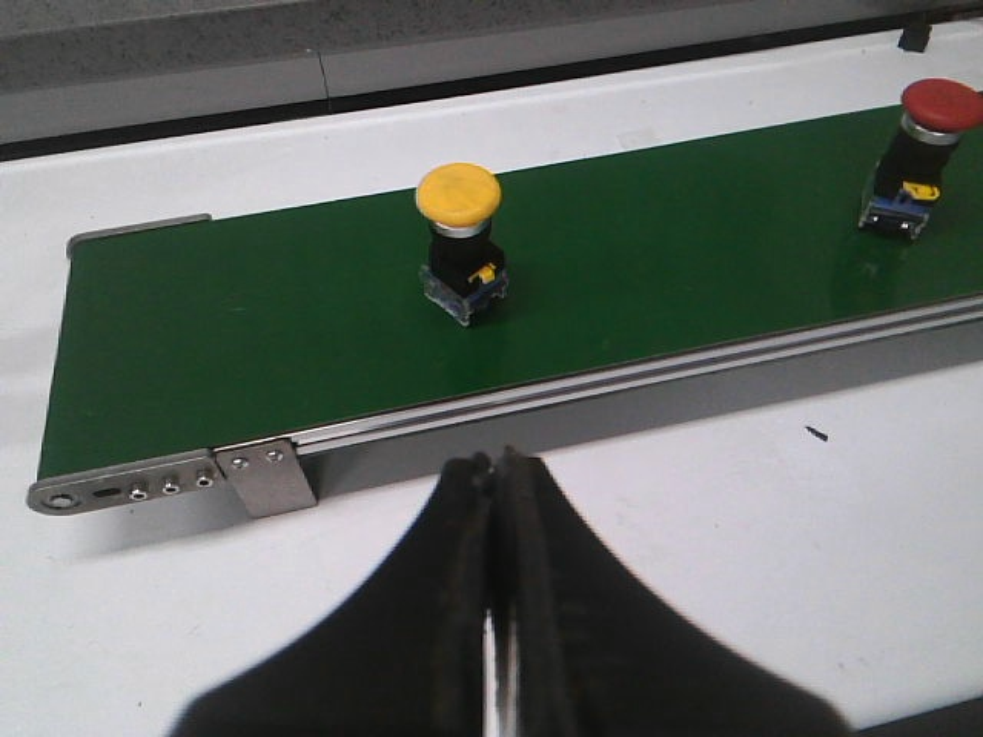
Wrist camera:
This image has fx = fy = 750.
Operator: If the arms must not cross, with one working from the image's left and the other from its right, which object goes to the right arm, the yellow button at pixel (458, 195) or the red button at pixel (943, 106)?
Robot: The red button.
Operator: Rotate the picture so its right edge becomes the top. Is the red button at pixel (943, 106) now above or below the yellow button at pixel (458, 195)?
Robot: Above.
